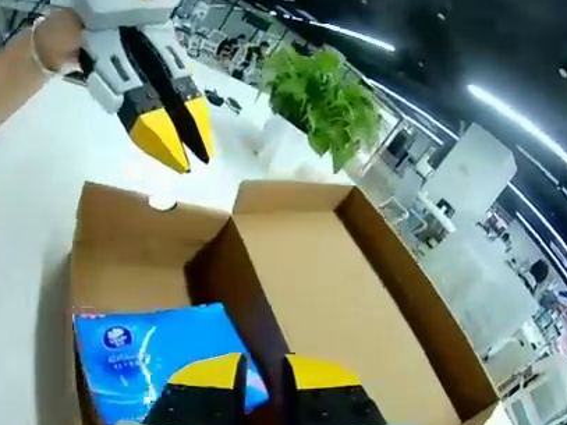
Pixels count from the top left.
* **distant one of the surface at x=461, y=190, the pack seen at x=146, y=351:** The surface at x=461, y=190
